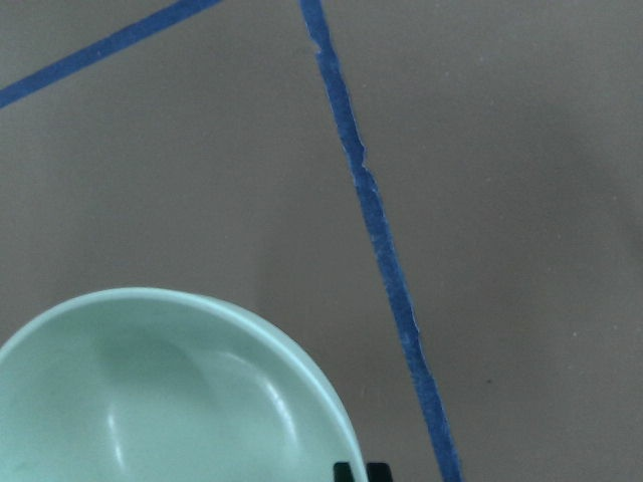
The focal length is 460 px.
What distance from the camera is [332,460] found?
181 mm

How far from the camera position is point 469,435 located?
0.207m

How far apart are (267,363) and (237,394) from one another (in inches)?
0.73

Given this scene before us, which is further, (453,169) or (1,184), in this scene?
(1,184)

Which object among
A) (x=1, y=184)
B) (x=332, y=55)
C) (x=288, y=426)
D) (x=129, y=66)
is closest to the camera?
(x=288, y=426)

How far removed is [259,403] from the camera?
19.0cm

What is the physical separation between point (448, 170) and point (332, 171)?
0.052 meters

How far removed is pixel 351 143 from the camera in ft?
0.699

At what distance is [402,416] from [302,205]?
10.8cm

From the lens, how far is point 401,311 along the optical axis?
0.211 metres

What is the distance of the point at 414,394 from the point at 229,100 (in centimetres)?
16.4

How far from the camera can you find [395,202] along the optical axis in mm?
209

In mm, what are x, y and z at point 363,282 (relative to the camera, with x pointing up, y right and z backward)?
(-20, 19, -215)

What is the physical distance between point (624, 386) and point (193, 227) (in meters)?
0.206

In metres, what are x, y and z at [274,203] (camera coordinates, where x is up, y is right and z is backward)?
(0.017, -0.023, -0.224)

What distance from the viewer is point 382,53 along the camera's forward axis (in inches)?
8.15

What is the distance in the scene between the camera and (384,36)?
8.12 inches

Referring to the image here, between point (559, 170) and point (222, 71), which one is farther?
point (222, 71)

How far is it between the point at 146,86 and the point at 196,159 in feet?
0.154

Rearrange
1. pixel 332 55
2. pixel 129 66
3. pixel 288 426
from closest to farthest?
pixel 288 426
pixel 332 55
pixel 129 66

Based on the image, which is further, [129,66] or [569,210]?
[129,66]

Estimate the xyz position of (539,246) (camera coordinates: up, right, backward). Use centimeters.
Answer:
(-0.3, 9.1, -19.5)

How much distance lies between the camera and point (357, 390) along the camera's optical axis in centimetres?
21.9
